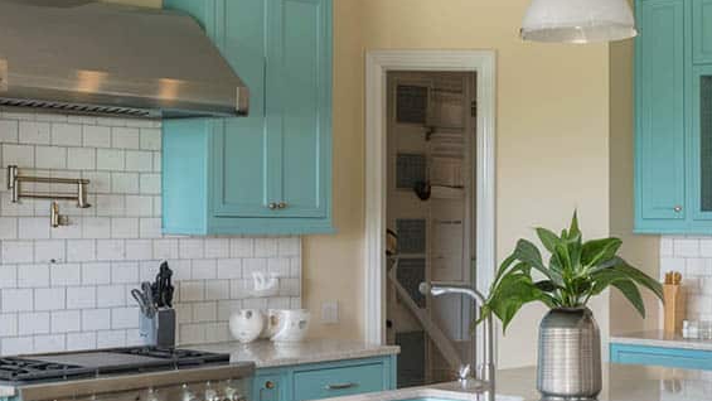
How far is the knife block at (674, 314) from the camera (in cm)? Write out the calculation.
Endpoints: (674, 284), (674, 338)
True span: about 27.0 cm
Apparent span = 338 - 284 = 54 px
Focal length: about 1360 px
Depth = focal length * true span / apparent span = 1360 * 27.0 / 54 = 680.0 cm
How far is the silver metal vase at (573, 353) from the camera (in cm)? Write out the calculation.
Endpoints: (569, 308), (569, 399)
True span: about 26.5 cm
Apparent span = 399 - 308 = 91 px
Depth = focal length * true span / apparent span = 1360 * 26.5 / 91 = 396.0 cm
